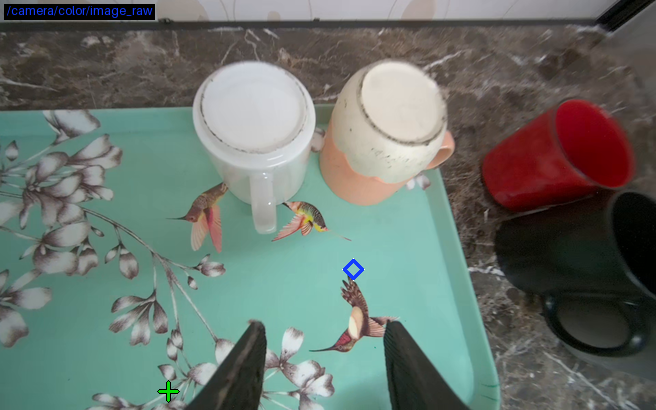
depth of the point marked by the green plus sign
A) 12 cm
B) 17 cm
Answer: B
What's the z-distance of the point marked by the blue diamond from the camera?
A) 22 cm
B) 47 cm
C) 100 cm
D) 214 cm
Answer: A
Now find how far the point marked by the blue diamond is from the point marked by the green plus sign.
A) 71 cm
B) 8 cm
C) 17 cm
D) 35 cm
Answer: C
